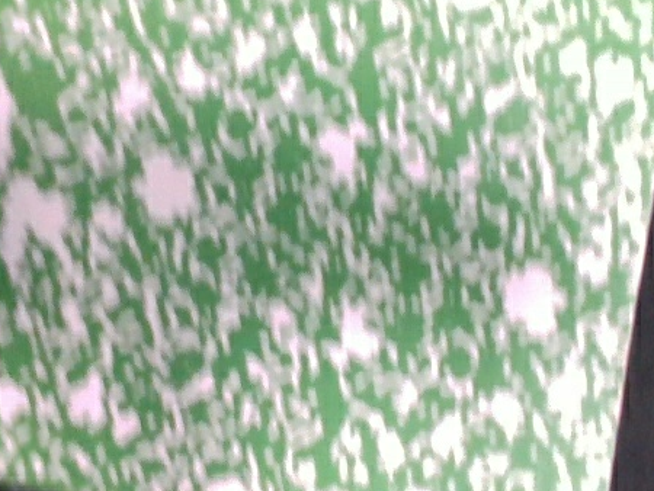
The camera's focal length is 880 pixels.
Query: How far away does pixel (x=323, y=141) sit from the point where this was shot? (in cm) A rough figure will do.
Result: 16 cm.
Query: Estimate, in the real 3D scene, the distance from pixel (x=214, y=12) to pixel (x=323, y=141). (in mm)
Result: 31 mm.
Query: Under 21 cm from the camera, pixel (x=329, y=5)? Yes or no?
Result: Yes.
